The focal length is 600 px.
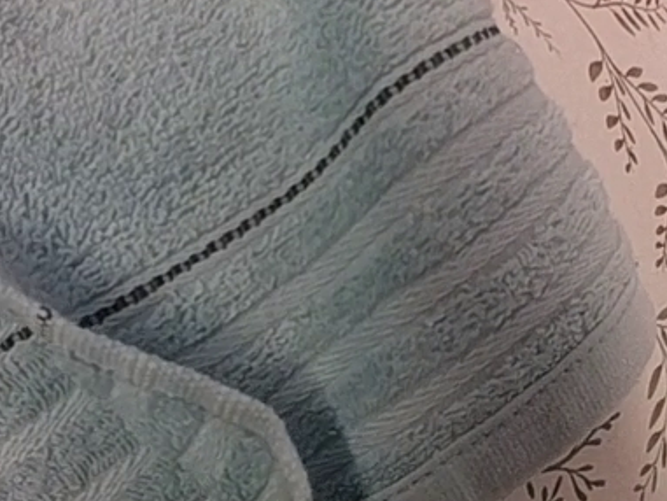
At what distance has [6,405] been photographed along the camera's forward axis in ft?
0.276

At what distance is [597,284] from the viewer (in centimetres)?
11.6

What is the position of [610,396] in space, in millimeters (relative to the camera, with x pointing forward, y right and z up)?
(120, 61, -32)

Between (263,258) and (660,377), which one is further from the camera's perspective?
(660,377)

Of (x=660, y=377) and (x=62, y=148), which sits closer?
(x=62, y=148)

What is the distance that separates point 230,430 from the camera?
0.314ft

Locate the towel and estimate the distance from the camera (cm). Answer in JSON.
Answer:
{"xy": [172, 148], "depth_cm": 10.1}

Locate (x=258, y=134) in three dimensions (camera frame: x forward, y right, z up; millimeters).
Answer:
(107, -14, 21)

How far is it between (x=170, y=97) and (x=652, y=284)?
138 mm

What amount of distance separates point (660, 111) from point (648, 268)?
0.055 m

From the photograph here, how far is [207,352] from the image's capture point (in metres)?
0.100

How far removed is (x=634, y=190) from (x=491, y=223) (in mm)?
77

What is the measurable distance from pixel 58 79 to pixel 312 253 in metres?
0.056

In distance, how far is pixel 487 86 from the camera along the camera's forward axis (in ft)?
0.368

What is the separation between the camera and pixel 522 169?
0.366ft

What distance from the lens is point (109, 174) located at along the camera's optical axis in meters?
0.097

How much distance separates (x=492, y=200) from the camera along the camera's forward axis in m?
0.110

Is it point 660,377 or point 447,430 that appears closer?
point 447,430
